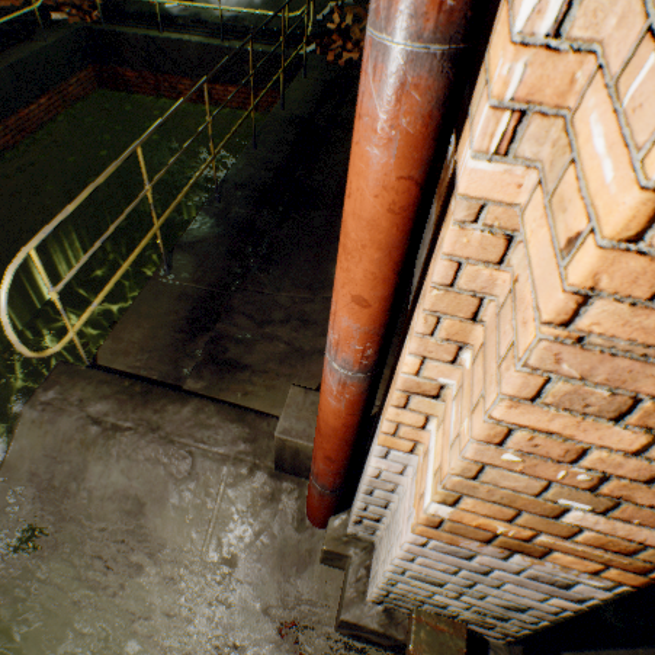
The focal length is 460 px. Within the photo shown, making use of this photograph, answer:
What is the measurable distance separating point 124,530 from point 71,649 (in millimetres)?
612

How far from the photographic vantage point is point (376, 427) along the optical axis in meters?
2.02

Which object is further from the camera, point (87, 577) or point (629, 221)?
point (87, 577)

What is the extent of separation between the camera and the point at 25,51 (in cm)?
765

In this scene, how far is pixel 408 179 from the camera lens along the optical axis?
1.03m

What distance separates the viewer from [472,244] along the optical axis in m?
1.06

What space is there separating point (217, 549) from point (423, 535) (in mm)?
1622

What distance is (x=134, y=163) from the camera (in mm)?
10797

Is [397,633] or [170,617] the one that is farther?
[170,617]

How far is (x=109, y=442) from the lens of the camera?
2.89m

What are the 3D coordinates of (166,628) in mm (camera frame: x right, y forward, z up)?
(-897, 2537, -1656)

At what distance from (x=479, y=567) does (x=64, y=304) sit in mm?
10367

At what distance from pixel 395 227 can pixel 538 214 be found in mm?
360

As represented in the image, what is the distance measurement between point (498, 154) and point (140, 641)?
292 centimetres

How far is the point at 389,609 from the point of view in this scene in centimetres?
234

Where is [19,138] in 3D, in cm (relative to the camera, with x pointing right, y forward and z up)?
(-553, 785, 339)

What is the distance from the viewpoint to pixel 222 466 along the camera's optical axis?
9.31 feet

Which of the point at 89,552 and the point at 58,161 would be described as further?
the point at 58,161

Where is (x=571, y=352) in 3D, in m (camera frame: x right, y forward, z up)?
(0.42, 0.84, -0.04)

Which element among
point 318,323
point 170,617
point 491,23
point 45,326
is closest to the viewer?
point 491,23

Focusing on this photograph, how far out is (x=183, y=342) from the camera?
378 cm

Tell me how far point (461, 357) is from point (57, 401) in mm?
2790

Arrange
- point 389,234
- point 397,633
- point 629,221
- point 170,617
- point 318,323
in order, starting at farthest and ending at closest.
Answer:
point 318,323 > point 170,617 > point 397,633 > point 389,234 > point 629,221
